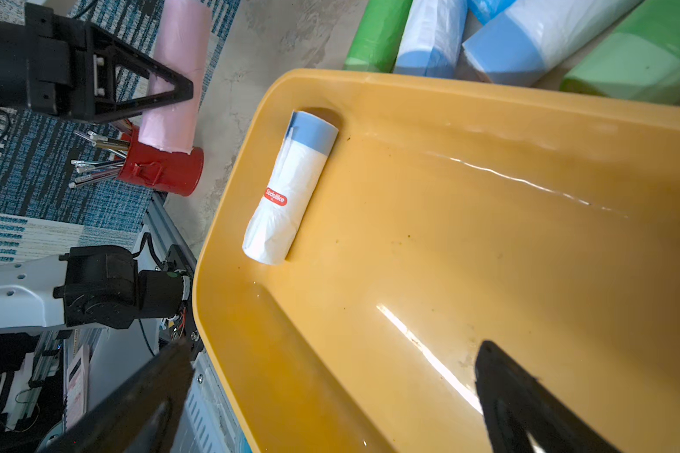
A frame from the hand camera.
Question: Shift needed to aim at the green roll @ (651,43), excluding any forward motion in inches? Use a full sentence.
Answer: The end effector points straight at the green roll @ (651,43) after shifting 5.8 inches right and 3.3 inches up.

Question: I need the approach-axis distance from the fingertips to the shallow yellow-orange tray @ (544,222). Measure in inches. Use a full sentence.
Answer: In the gripper's forward direction, the gap from the tips to the shallow yellow-orange tray measures 3.5 inches.

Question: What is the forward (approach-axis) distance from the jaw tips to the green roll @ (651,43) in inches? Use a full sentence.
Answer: The forward distance from the fingertips along the gripper's pointing direction to the green roll @ (651,43) is 3.5 inches.

